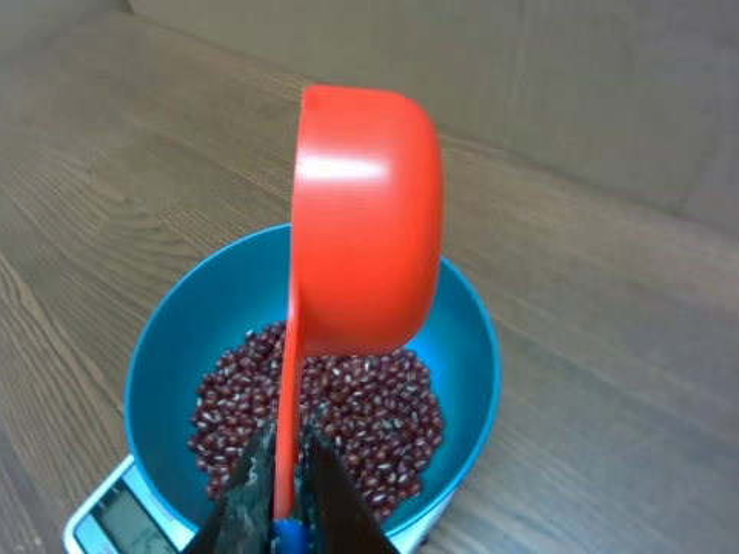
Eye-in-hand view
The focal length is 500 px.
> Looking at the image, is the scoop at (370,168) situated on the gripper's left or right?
right
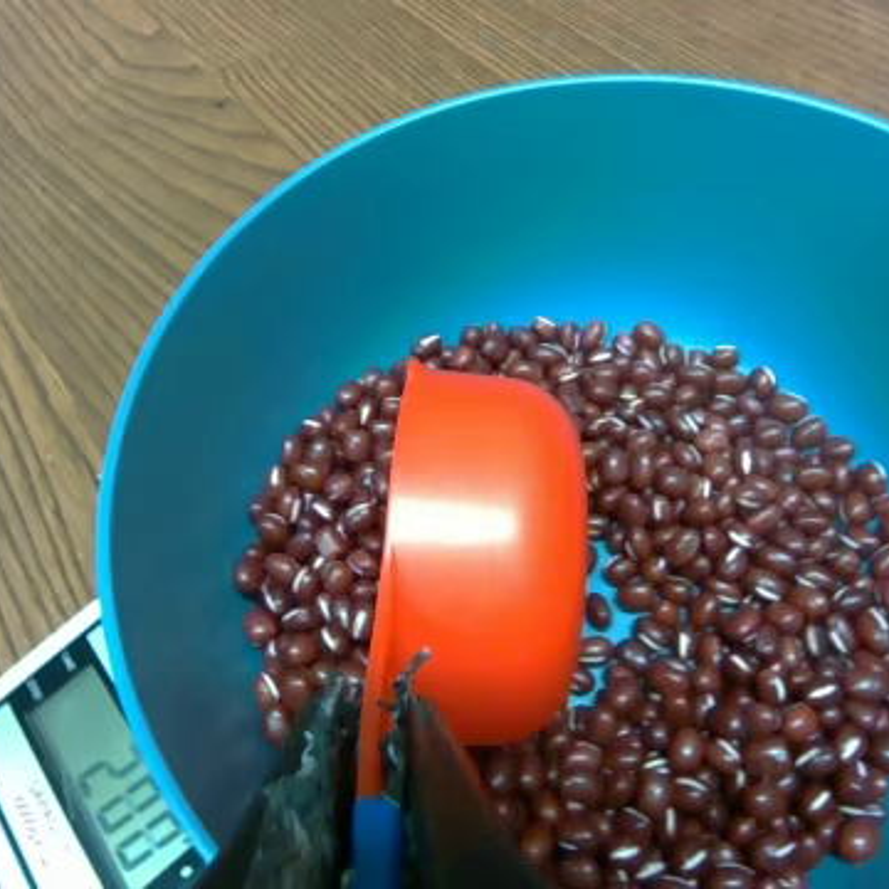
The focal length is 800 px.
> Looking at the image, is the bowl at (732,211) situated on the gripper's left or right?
right
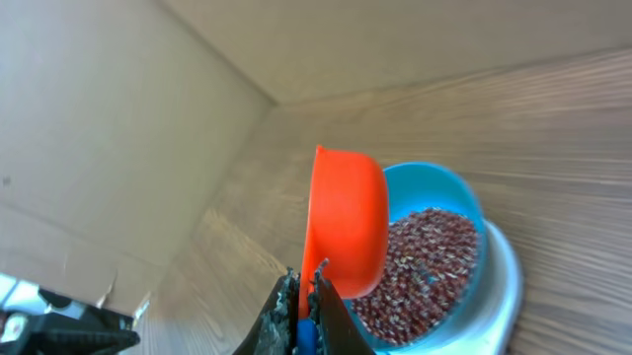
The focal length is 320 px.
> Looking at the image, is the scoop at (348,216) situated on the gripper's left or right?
right
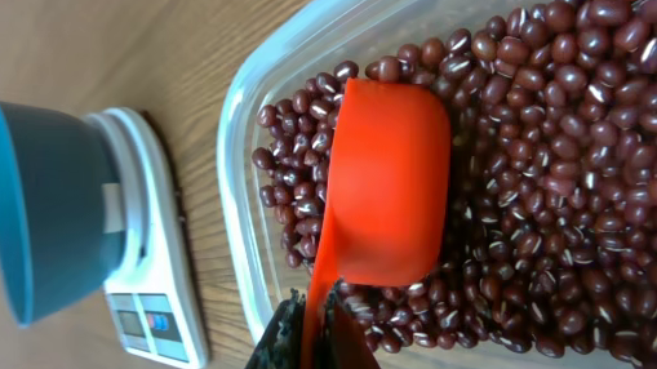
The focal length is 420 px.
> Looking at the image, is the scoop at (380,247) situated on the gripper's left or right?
right
